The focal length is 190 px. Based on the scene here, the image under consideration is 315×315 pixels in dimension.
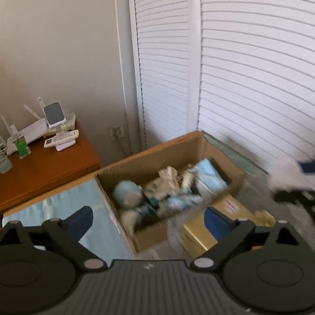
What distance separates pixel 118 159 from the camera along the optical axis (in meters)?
1.111

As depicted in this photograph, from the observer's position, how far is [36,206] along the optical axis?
327 millimetres

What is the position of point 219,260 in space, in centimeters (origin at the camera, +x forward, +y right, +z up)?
(6.0, 2.4, -3.9)

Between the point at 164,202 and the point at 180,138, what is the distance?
246 millimetres

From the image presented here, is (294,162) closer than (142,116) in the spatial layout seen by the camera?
Yes

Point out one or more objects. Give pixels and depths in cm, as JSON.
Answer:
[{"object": "open cardboard box", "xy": [150, 159], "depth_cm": 34.6}, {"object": "yellow padded envelope", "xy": [197, 230], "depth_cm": 22.7}, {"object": "wooden nightstand", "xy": [38, 168], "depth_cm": 51.1}]

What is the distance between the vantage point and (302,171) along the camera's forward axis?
18.3 centimetres

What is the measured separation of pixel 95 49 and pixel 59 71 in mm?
189

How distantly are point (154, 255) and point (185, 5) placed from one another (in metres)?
0.627

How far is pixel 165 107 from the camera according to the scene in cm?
75.5

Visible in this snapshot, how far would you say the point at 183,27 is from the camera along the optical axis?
46.8 cm

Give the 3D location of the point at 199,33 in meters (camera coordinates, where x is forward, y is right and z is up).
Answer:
(0.401, 0.113, 0.323)

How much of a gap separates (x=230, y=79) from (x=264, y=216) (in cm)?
31.5

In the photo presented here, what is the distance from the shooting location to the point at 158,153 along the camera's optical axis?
34.8 cm

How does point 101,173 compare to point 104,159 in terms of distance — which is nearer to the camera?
point 101,173

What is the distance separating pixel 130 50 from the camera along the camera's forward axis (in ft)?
2.560

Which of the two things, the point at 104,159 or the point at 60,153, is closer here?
the point at 60,153

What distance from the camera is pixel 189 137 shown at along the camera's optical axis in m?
0.506
